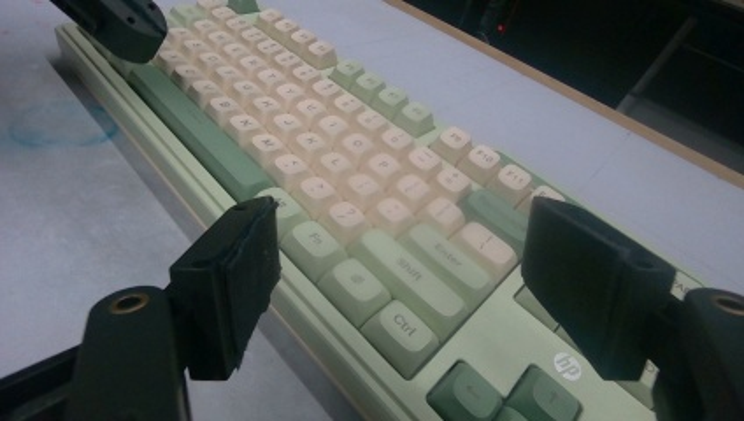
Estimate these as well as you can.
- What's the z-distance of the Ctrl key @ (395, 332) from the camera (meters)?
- The depth is 0.13 m.
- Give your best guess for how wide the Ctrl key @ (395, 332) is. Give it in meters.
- 0.02 m wide.
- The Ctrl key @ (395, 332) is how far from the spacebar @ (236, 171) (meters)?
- Best guess: 0.10 m.
